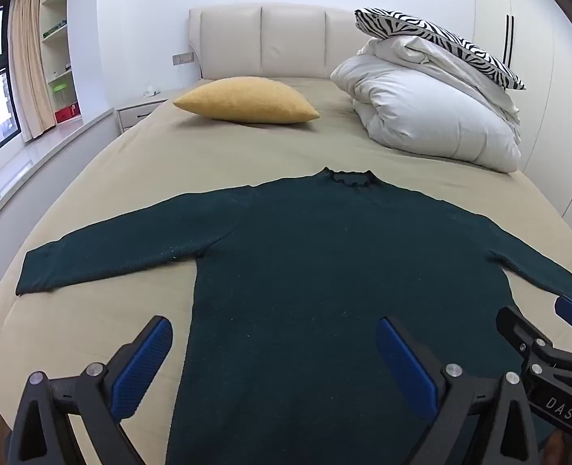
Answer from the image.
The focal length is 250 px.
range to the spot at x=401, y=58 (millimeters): 530
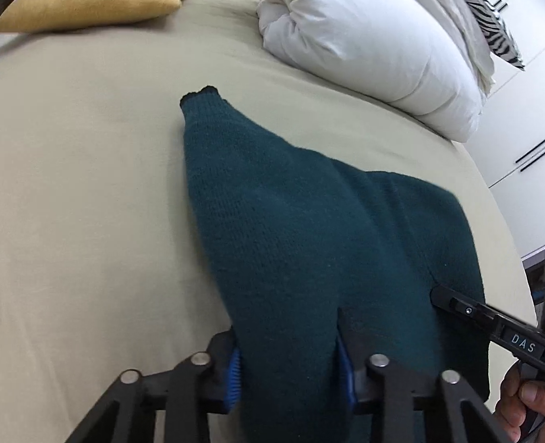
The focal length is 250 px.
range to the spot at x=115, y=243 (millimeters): 120
